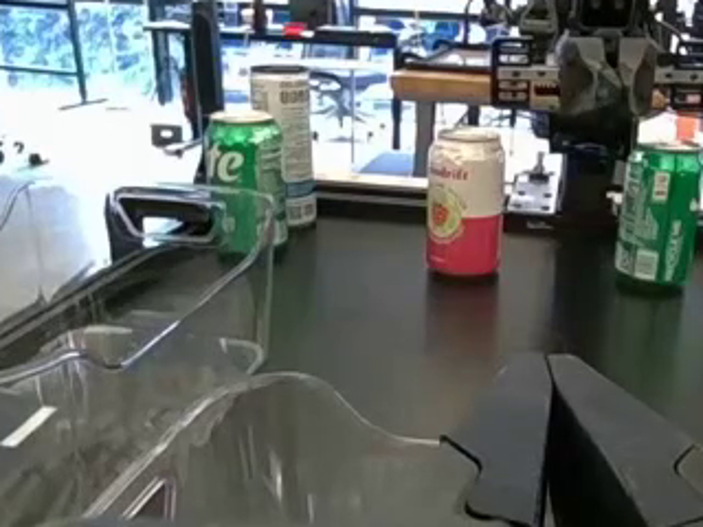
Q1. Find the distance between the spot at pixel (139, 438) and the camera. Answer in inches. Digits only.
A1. 14.2

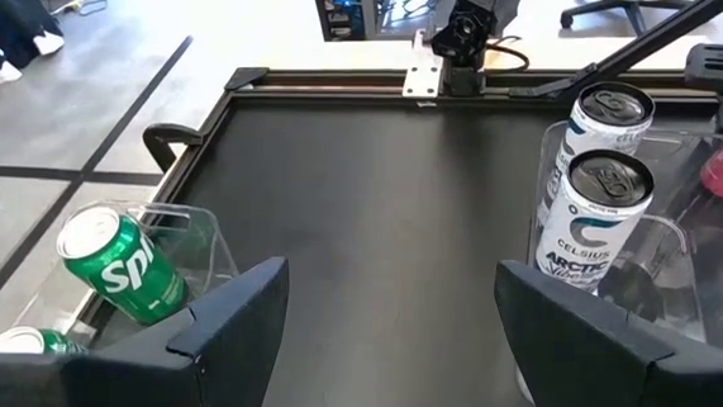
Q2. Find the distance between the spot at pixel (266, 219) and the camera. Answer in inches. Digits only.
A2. 20.1

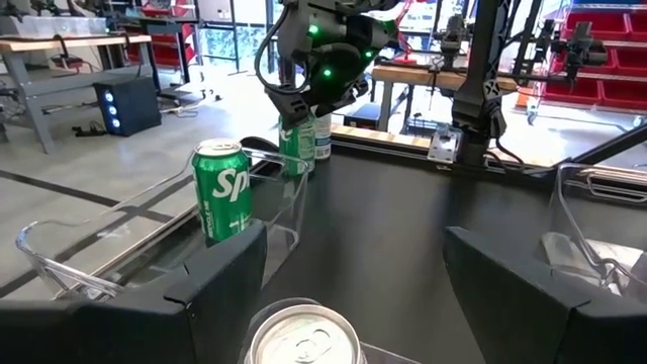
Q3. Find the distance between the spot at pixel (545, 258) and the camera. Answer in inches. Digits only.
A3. 16.7

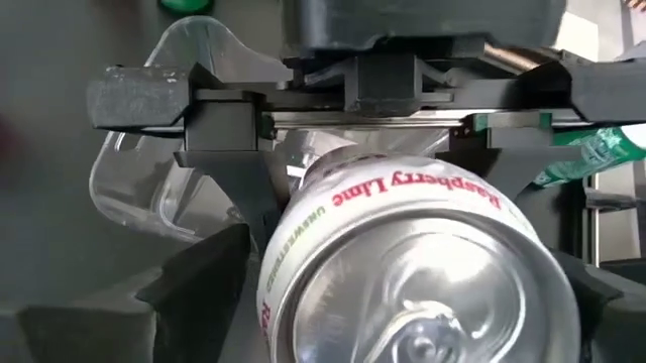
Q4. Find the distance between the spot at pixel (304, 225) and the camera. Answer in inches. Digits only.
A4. 2.9

